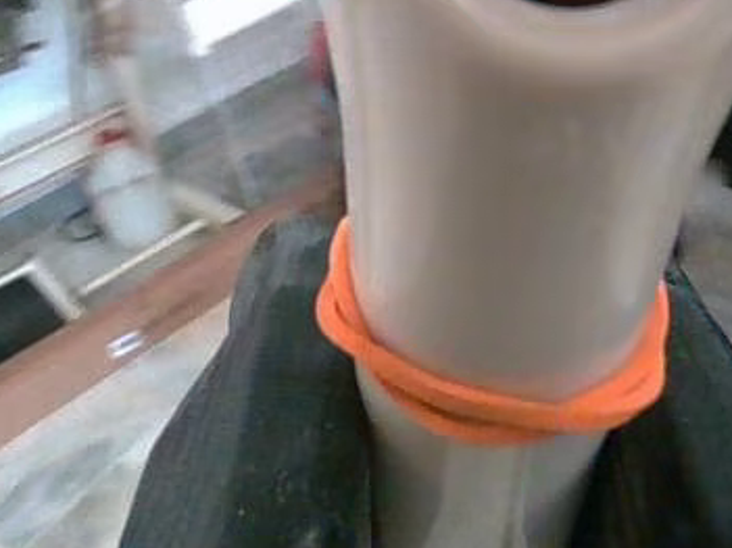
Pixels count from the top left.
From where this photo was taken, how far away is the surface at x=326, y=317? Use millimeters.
67 mm
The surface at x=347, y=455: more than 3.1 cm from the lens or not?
Yes
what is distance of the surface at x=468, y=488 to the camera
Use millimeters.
67 mm
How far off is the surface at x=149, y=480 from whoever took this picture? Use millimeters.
64 mm
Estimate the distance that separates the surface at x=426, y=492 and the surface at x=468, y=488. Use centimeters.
0.4 cm
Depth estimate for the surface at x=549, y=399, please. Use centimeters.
6.0 cm
